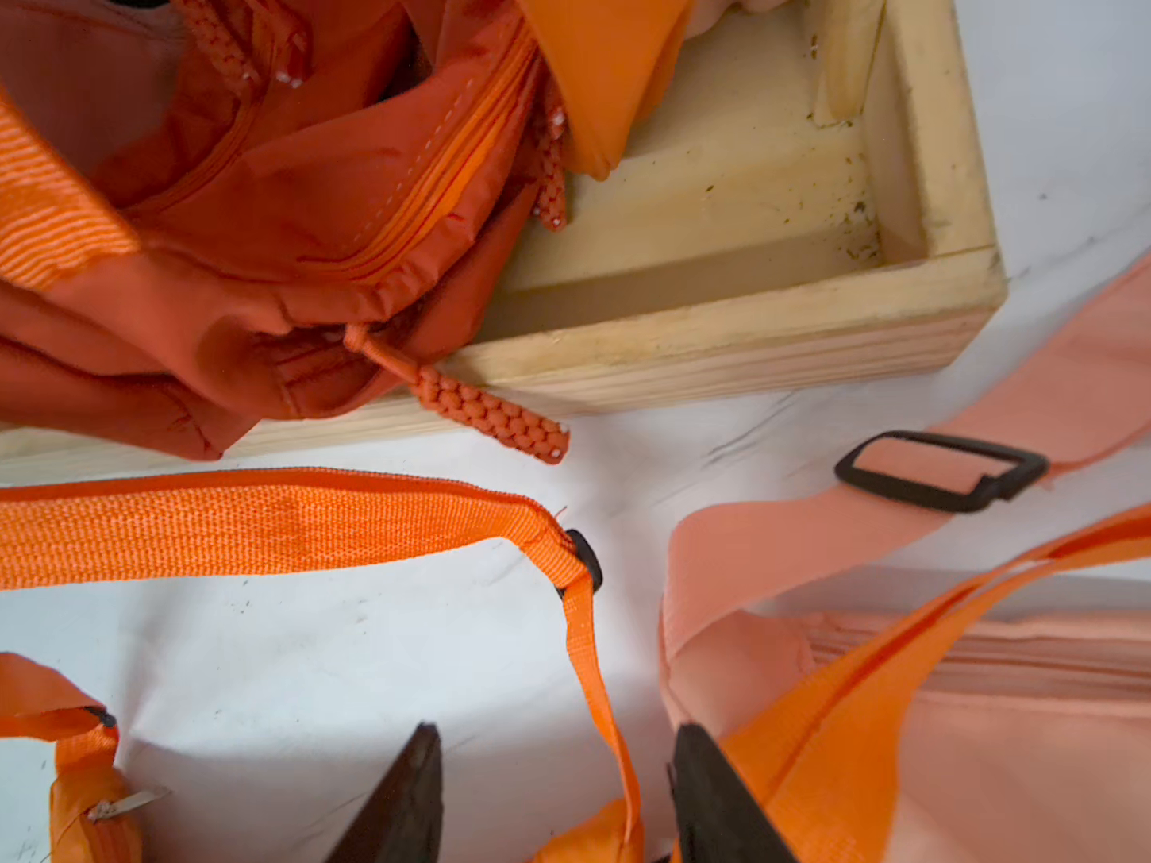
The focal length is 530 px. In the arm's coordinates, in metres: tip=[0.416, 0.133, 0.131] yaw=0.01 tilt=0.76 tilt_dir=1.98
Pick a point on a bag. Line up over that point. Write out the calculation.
Bag: pixel (321, 153)
Where the gripper would land: (664, 671)
Offset right in the picture ≈ -0.079 m
Offset up in the picture ≈ 0.147 m
Picture right, in the arm's axes = (cos(yaw), sin(yaw)) = (cos(0.01), sin(0.01)) = (1.000, 0.010)
Picture up, in the arm's axes = (-sin(yaw), cos(yaw)) = (-0.010, 1.000)
Move = offset right · picture right + offset up · picture up = -0.079 · (1.000, 0.010) + 0.147 · (-0.010, 1.000) = (-0.080, 0.146) m
New position = tip + move = (0.416, 0.133) + (-0.080, 0.146) = (0.336, 0.279) m
Length of the move = √((-0.080)² + 0.146²) = 0.166 m
Lined up already (within 0.02 m)? 0.166 ≥ 0.02, so no
